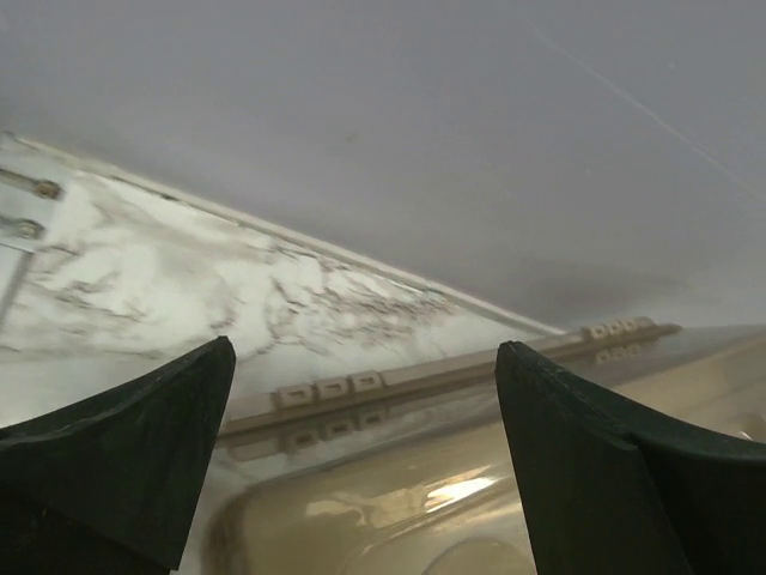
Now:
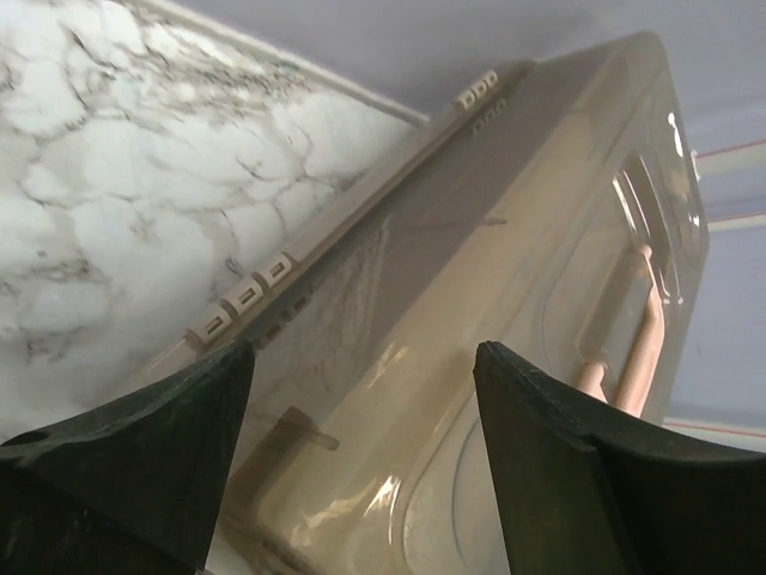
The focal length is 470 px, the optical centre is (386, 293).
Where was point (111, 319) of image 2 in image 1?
hidden
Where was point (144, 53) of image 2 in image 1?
[322, 292]
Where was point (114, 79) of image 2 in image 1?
[298, 314]
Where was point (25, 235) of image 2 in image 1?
hidden
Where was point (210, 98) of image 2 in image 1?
[366, 325]
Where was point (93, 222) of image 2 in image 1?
hidden
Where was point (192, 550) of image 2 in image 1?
on the gripper
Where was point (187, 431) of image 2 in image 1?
on the gripper
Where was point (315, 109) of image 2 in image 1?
[453, 329]
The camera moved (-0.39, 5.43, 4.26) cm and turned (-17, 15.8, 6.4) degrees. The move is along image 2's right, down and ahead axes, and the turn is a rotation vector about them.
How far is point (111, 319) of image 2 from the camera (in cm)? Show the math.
In image 1: hidden, so can't triangulate
Estimated depth ≈ 27.1 cm
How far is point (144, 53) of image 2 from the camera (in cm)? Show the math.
In image 1: (322, 292)
Lens distortion: small
Corrected for the turn = (322, 292) rotated by (17, -15.8, -6.4) degrees = (166, 158)
Parallax in y = 158 − 53 = 105 px
Pixels from centre = 158 − 293 = -135 px
Depth = (focal length × move down − pixels from centre × move ahead) ÷ parallax = (470 × 5.43 − (-135) × 4.26) ÷ 105 = (2552.1 − (-575.1)) ÷ 105 = 3127.2 ÷ 105 = 29.8 cm
